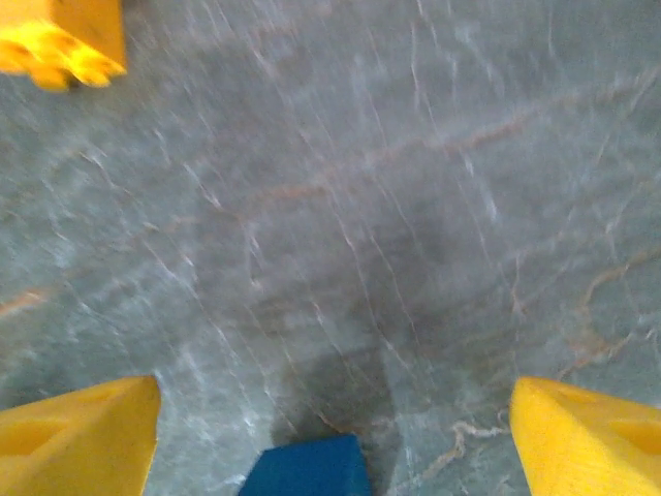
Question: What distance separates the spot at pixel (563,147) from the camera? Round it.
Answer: around 12 centimeters

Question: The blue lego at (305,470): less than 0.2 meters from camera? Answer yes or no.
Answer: yes

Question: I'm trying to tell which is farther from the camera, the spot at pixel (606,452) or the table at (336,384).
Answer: the table at (336,384)

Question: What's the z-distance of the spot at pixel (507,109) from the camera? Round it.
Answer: around 12 centimeters

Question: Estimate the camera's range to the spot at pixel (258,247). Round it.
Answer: around 13 centimeters

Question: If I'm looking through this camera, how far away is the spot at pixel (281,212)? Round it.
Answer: around 13 centimeters

